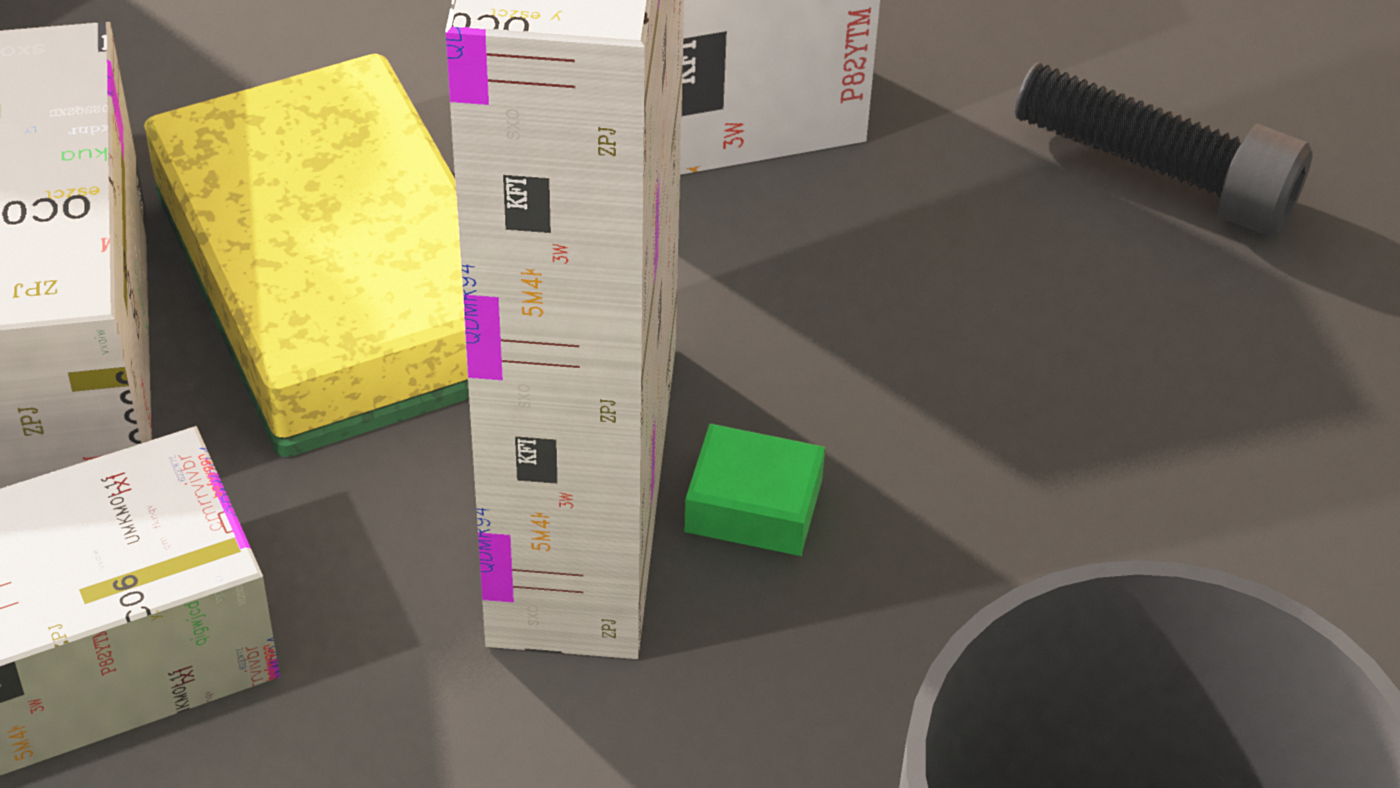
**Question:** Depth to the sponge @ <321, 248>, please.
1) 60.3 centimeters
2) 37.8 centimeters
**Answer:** 1

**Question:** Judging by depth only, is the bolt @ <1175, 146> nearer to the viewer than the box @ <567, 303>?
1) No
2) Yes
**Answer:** 1

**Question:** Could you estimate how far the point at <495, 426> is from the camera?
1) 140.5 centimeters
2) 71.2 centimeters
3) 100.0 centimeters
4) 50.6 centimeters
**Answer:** 4

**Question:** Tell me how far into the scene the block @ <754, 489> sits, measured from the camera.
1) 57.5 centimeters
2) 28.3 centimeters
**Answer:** 1

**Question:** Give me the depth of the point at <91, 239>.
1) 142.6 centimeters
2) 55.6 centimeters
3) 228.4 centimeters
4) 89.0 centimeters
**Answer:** 2

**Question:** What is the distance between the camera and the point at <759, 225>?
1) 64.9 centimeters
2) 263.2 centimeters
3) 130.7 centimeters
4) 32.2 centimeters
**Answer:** 1

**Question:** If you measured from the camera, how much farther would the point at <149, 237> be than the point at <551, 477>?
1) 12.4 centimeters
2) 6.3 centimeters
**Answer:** 1

